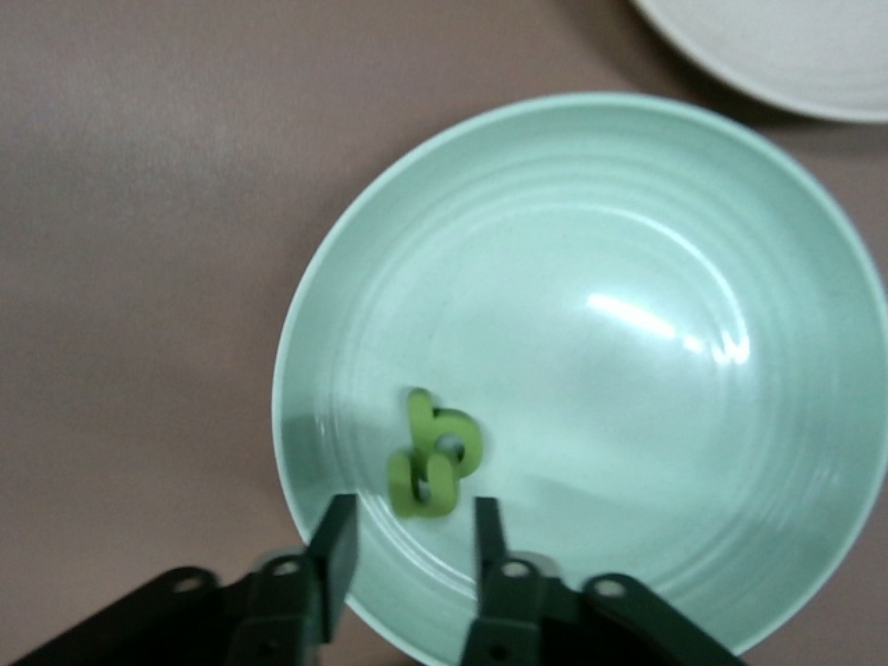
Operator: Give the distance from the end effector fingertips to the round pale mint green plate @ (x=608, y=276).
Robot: 10.8 centimeters
